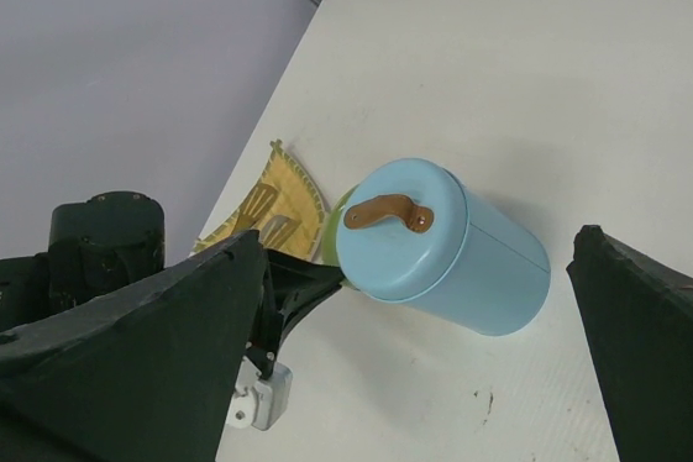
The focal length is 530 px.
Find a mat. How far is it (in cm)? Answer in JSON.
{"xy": [255, 204], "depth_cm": 78.1}
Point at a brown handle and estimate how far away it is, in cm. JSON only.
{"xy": [388, 211], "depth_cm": 36.8}
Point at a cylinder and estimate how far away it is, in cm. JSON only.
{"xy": [452, 247], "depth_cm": 36.0}
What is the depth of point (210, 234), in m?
0.852
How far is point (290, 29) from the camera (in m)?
0.954
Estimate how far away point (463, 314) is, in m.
0.417
